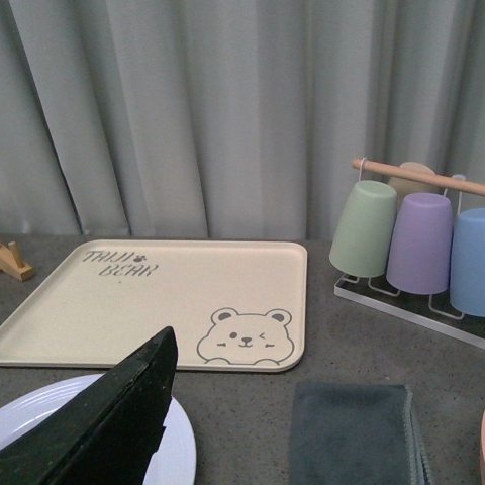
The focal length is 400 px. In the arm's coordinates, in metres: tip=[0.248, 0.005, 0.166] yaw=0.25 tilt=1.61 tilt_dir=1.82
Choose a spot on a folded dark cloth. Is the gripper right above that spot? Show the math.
Folded dark cloth: at (351, 435)
Spot straight below the gripper: below the image
Offset right in the image ≈ 0.034 m
Offset up in the image ≈ 0.173 m
Image right, in the arm's axes = (cos(yaw), sin(yaw)) = (cos(0.25), sin(0.25)) = (0.969, 0.247)
Image up, in the arm's axes = (-sin(yaw), cos(yaw)) = (-0.247, 0.969)
Move = offset right × image right + offset up × image up = 0.034 × (0.969, 0.247) + 0.173 × (-0.247, 0.969) = (-0.010, 0.176) m
New position = tip + move = (0.248, 0.005) + (-0.010, 0.176) = (0.238, 0.181) m
Length of the move = √((-0.010)² + 0.176²) = 0.176 m
Lined up (within 0.02 m)? 0.176 ≥ 0.02, so no
